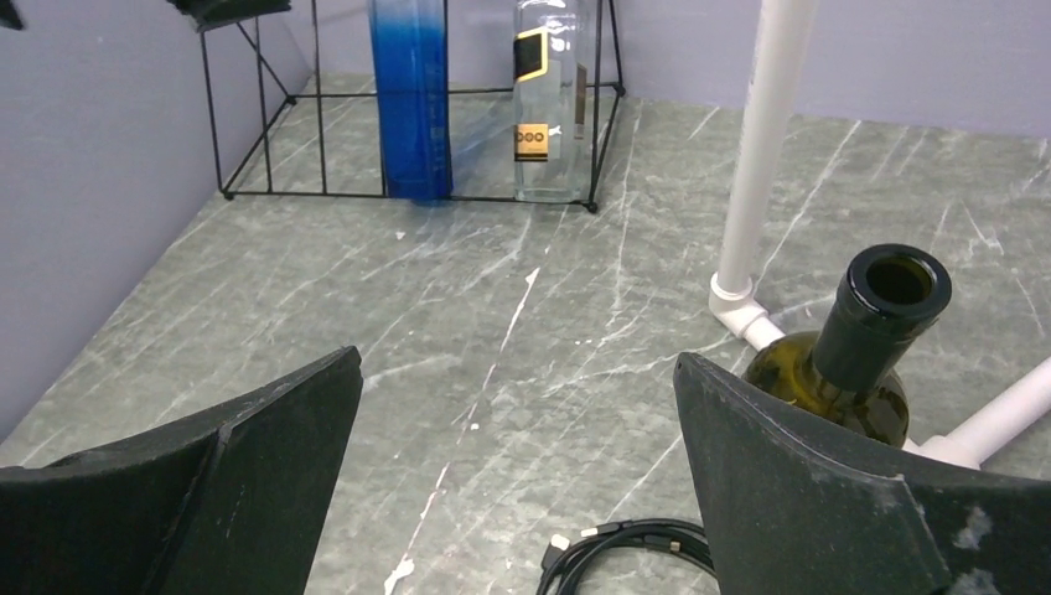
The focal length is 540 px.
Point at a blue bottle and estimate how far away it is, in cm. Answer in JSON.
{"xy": [395, 61], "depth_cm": 56.7}
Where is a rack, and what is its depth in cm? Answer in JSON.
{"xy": [231, 191], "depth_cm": 73.9}
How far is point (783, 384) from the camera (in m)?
0.241
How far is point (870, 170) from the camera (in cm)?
54.2
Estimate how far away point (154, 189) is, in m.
0.694
